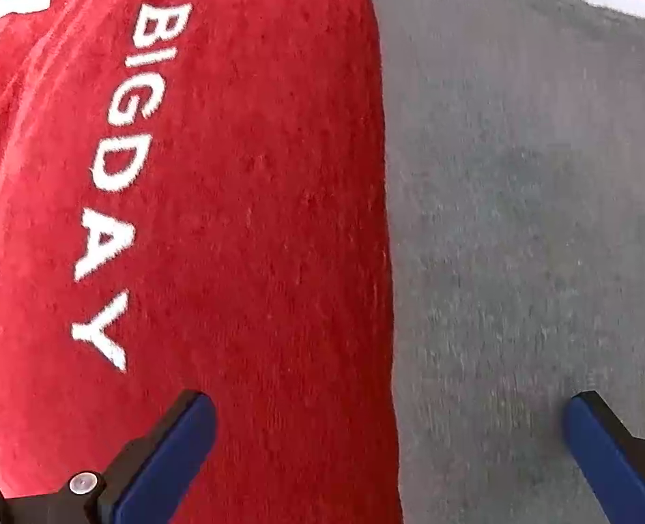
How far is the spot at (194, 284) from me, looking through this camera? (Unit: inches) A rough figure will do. 7 in
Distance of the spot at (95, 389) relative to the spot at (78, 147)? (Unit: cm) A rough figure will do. 12 cm
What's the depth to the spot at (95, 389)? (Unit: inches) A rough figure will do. 7 in
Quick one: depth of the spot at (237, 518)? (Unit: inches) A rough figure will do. 6 in
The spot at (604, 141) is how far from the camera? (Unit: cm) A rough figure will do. 12 cm
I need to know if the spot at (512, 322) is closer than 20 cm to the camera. Yes
